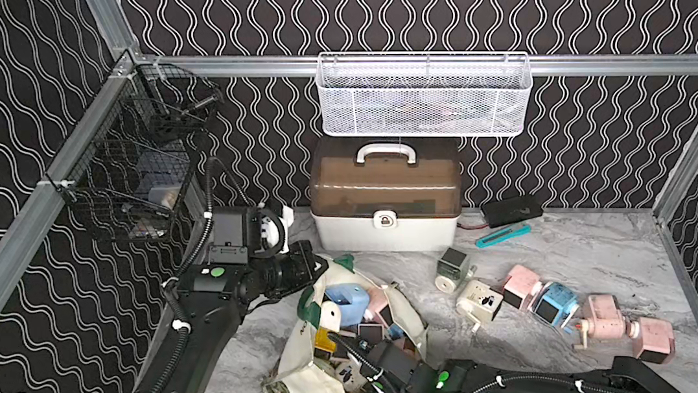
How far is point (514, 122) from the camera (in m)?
0.923
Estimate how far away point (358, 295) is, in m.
0.910
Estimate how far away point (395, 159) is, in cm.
102.9
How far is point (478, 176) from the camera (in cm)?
119.8
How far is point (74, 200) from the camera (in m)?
0.736
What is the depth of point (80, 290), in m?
0.809
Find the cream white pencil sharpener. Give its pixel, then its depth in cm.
(477, 301), 100.3 cm
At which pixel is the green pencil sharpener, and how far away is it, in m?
(452, 266), 1.015 m
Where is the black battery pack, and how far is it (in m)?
(505, 212), 1.201 m
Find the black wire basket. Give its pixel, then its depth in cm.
(127, 176), 95.3 cm
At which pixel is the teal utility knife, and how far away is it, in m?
(497, 236), 1.166 m
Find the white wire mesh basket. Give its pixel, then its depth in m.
(485, 91), 0.611 m
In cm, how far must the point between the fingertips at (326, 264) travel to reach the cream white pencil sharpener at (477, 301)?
34.2
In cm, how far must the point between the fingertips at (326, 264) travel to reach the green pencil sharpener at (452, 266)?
29.9
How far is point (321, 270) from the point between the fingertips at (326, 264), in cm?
2.8
